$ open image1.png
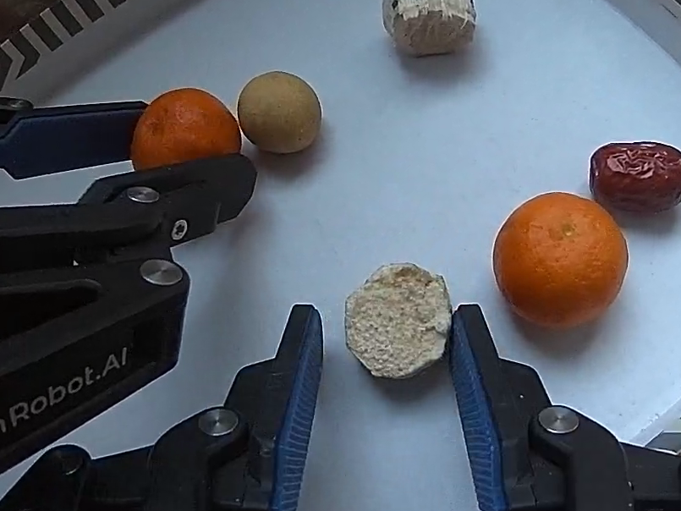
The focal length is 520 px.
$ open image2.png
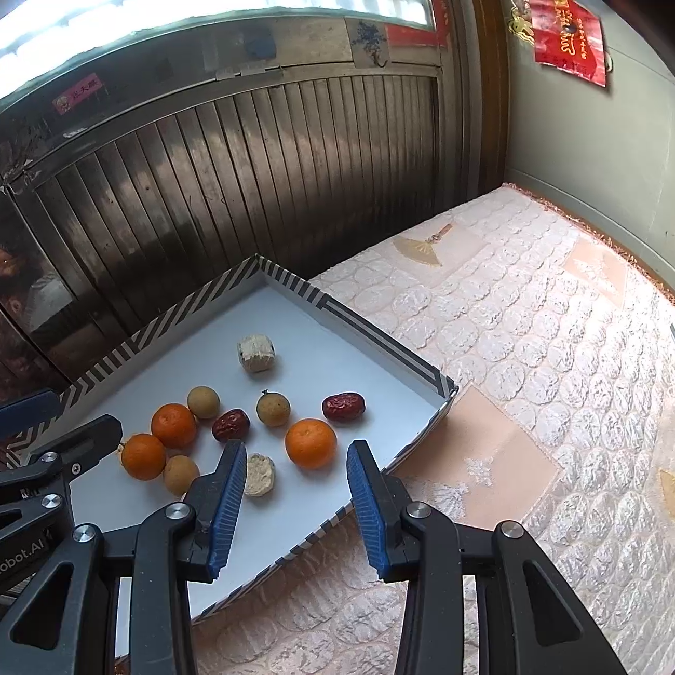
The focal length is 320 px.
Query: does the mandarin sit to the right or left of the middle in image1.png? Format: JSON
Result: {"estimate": "right"}
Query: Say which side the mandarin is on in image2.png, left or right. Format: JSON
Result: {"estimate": "left"}
